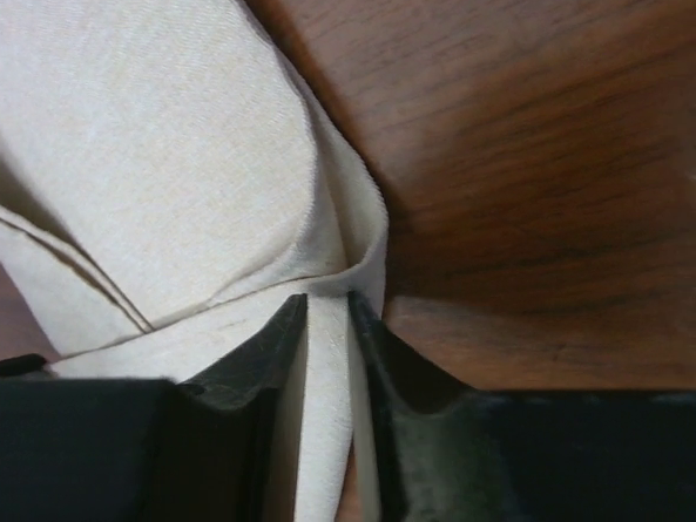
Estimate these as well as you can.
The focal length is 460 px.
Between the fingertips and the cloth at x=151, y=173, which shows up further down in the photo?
the fingertips
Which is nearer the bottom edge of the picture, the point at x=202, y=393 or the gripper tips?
the point at x=202, y=393
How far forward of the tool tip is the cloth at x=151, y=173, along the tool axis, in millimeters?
57 mm
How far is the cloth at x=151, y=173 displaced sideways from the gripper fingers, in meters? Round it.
left: 0.07 m
